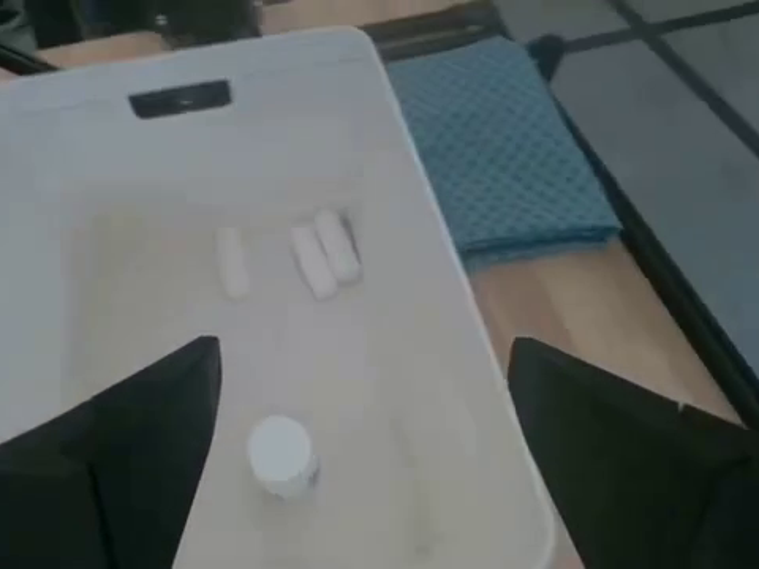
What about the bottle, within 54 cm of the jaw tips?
Yes
